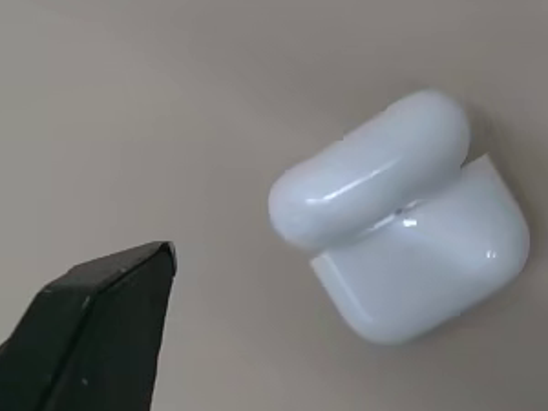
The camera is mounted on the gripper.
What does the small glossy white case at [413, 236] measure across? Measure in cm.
Best guess: 4.5 centimetres.
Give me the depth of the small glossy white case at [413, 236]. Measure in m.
I'd say 0.154 metres.
